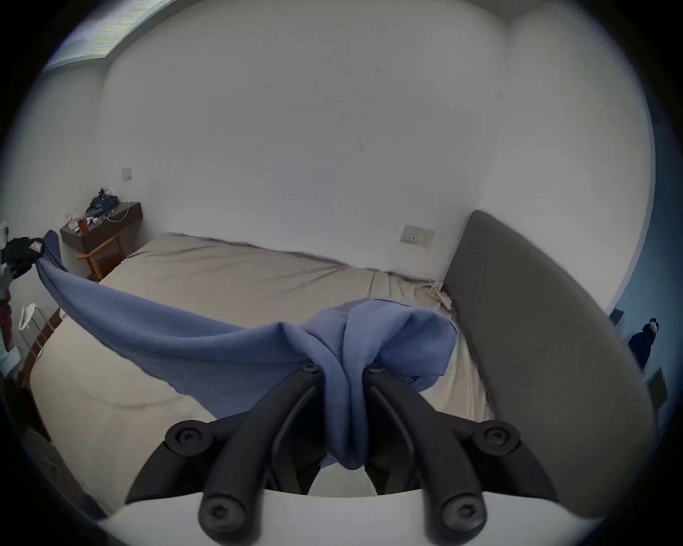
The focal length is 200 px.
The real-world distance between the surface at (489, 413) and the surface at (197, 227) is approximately 70.5 inches.
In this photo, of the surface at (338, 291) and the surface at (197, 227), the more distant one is the surface at (197, 227).
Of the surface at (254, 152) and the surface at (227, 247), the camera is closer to the surface at (254, 152).
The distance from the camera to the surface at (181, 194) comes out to 38.4 inches.
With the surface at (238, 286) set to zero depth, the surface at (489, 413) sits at -14.7 inches.
